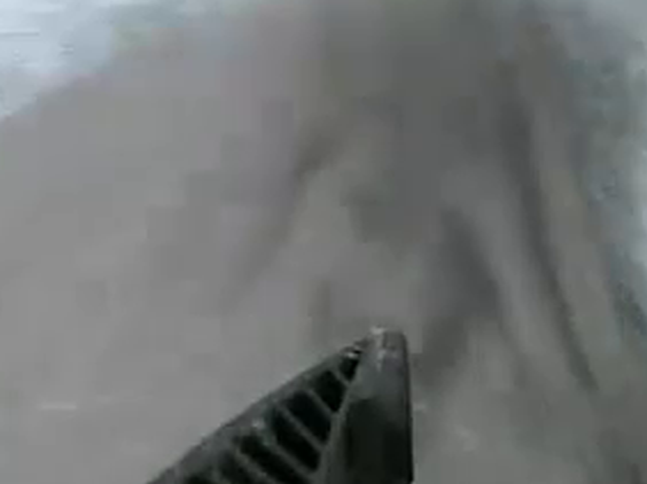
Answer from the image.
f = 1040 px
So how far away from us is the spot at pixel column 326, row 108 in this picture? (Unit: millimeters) 222 millimeters
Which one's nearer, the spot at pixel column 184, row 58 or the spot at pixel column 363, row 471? the spot at pixel column 363, row 471
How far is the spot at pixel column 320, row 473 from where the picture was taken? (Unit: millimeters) 107 millimeters
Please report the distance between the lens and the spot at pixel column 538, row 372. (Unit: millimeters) 217 millimeters
